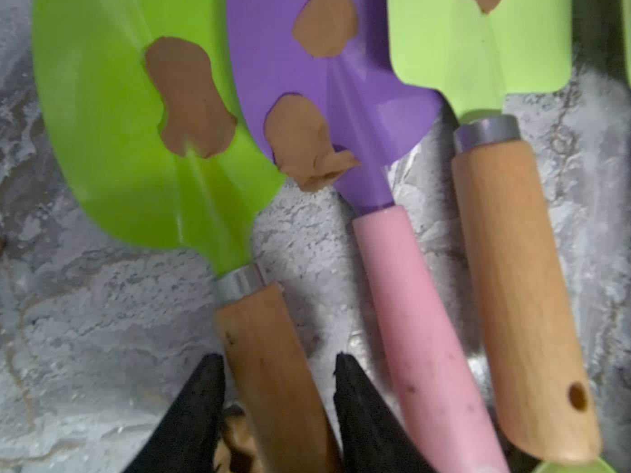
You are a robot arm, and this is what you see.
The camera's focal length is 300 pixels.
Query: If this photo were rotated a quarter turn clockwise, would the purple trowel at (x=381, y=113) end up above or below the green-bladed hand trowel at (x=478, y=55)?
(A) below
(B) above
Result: (B)
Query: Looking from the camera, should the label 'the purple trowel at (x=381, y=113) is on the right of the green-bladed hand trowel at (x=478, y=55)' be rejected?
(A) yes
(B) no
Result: (A)
